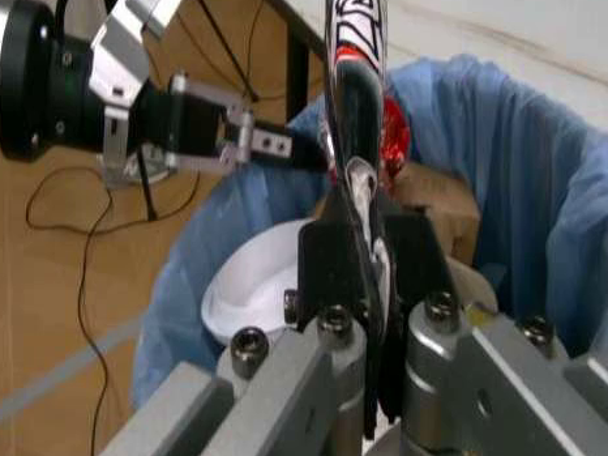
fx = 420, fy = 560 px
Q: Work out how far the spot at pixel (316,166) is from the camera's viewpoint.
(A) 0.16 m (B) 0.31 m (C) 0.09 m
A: (B) 0.31 m
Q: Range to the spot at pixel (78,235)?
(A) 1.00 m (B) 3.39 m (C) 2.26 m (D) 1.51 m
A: (D) 1.51 m
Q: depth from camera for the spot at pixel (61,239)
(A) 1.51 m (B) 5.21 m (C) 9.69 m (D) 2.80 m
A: (A) 1.51 m
